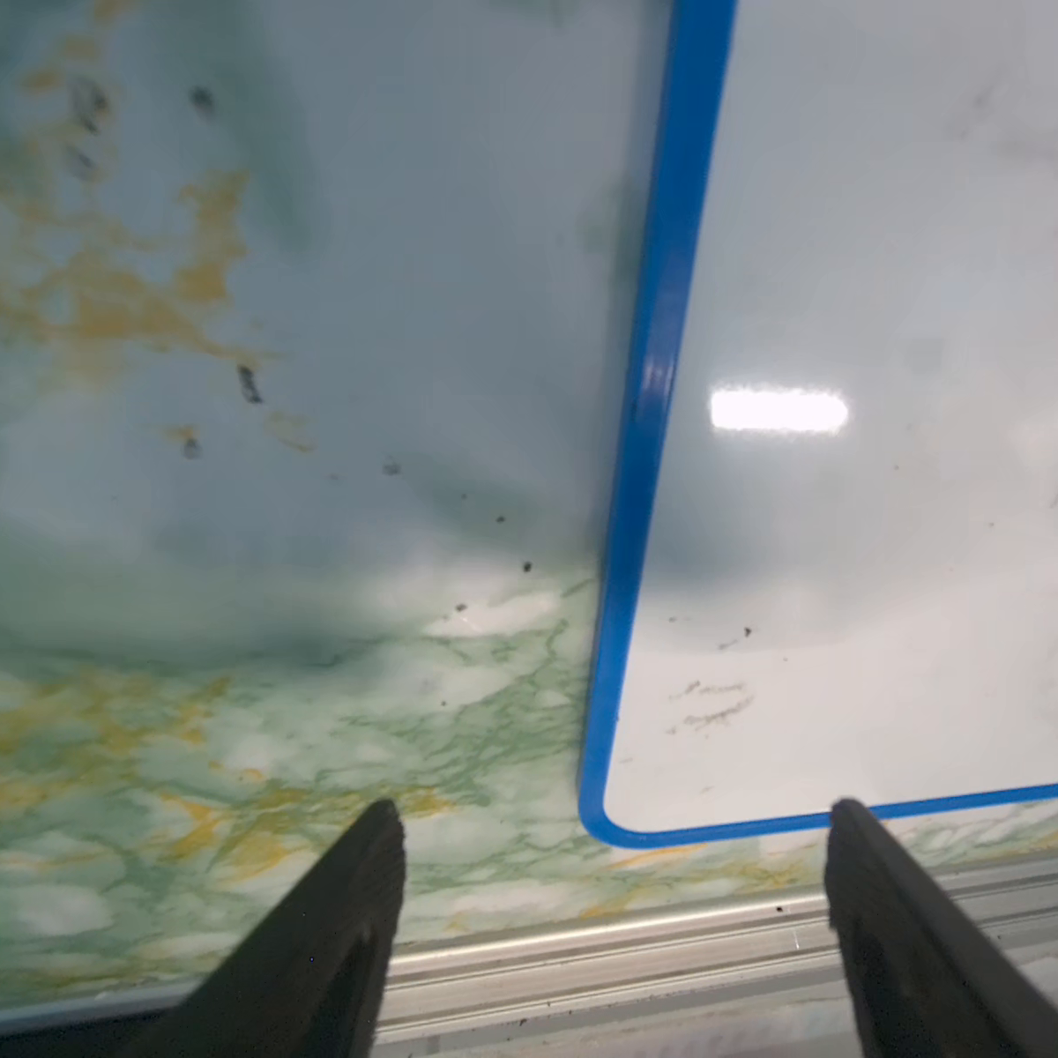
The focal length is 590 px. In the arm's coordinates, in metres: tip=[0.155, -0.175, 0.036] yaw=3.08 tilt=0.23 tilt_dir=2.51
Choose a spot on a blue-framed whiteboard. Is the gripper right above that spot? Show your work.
Blue-framed whiteboard: pixel (1017, 512)
Where the gripper would land: (574, 687)
Gap right in the picture ≈ 0.084 m
Gap up in the picture ≈ 0.030 m
Picture right, in the arm's axes = (cos(yaw), sin(yaw)) = (cos(3.08), sin(3.08)) = (-0.998, 0.062)
Picture up, in the arm's axes = (-sin(yaw), cos(yaw)) = (-0.062, -0.998)
Move = gap right · picture right + gap up · picture up = 0.084 · (-0.998, 0.062) + 0.030 · (-0.062, -0.998) = (-0.086, -0.025) m
Goal = tip + move = (0.155, -0.175) + (-0.086, -0.025) = (0.069, -0.200) m
Distance to move = √((-0.086)² + (-0.025)²) = 0.090 m
Lined up (within 0.02 m)? 0.090 ≥ 0.02, so no
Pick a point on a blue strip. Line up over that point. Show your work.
Blue strip: pixel (700, 38)
Where the gripper would land: (574, 687)
Gap right in the picture ≈ 0.015 m
Gap up in the picture ≈ 0.098 m
Picture right, in the arm's axes = (cos(yaw), sin(yaw)) = (cos(3.08), sin(3.08)) = (-0.998, 0.062)
Picture up, in the arm's axes = (-sin(yaw), cos(yaw)) = (-0.062, -0.998)
Move = gap right · picture right + gap up · picture up = 0.015 · (-0.998, 0.062) + 0.098 · (-0.062, -0.998) = (-0.021, -0.097) m
Goal = tip + move = (0.155, -0.175) + (-0.021, -0.097) = (0.134, -0.272) m
Distance to move = √((-0.021)² + (-0.097)²) = 0.099 m
Lined up before the move (within 0.02 m)? 0.099 ≥ 0.02, so no
